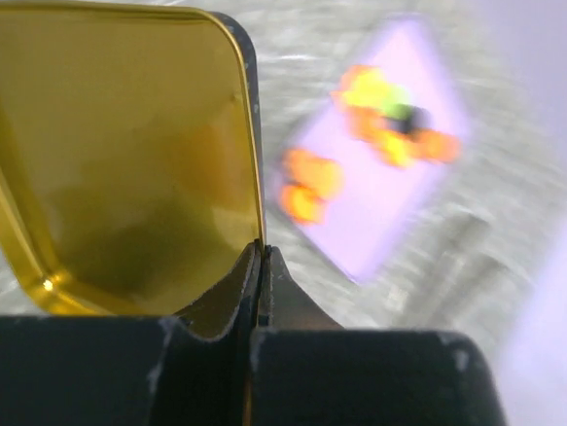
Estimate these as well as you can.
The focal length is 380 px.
Q1. Where along the depth axis is the point at (89, 139), counting from the camera in centimetres? Tell me briefly.
A1. Estimated at 16.2 cm.

Q2. What depth does the camera see the point at (282, 128) at in centimetres? Tell me briefly.
A2. Somewhere near 41.8 cm.

Q3. Distance between the point at (89, 139) and the point at (304, 280) please
Use centimetres. Tell me briefly.
A3. Estimated: 35.0 cm.

Q4. what is distance of the point at (284, 274) to the camera
Use centimetres. Tell me briefly.
A4. It's about 11.0 cm away.

Q5. The point at (341, 166) and the point at (447, 110): which of them is farther from the lens? Tell me briefly.
A5. The point at (447, 110) is more distant.

Q6. Quick one: the point at (304, 280) or the point at (79, 387), which is farther out from the camera? Tell me briefly.
A6. My answer is the point at (304, 280).

